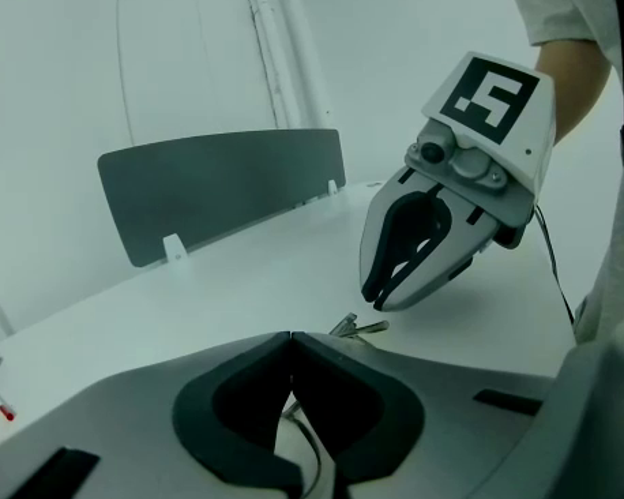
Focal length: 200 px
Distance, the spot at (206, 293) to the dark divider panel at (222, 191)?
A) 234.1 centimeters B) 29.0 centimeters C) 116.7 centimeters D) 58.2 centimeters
B)
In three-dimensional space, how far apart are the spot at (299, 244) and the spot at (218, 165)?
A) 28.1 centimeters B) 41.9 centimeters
A)
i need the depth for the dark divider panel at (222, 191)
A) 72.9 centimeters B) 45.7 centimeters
B)
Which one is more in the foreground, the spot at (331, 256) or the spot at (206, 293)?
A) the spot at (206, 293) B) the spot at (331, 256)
A)
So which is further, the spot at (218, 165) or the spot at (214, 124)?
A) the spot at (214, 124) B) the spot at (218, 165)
A)
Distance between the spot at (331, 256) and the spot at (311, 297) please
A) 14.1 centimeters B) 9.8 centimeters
B)
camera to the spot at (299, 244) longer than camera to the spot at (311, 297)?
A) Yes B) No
A)
